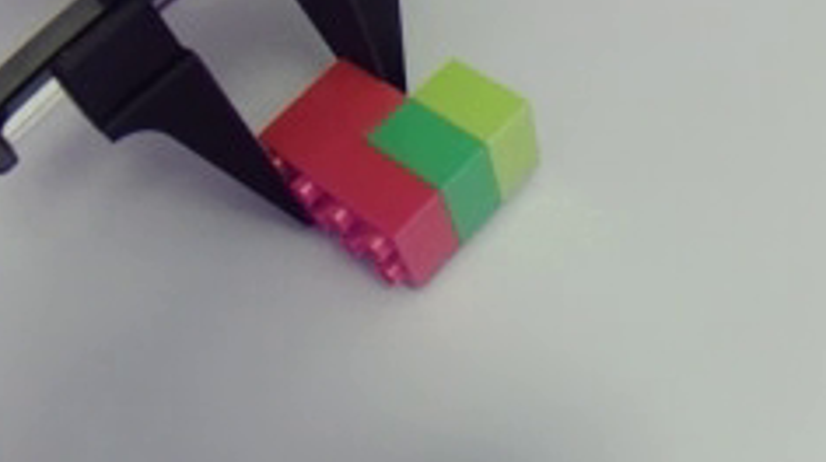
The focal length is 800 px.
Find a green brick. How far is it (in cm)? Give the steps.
Pixel: (418, 138)
Opposite edges: (398, 109), (491, 213)
Size in pixels = sqrt((491 - 398)**2 + (213 - 109)**2) = 140 px
Physical size ~ 4.1 cm
Depth = focal length * physical size / size in pixels = 800 * 4.1 / 140 = 23.4 cm
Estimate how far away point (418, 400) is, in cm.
22.8
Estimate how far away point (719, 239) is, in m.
0.245
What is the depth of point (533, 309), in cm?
23.8
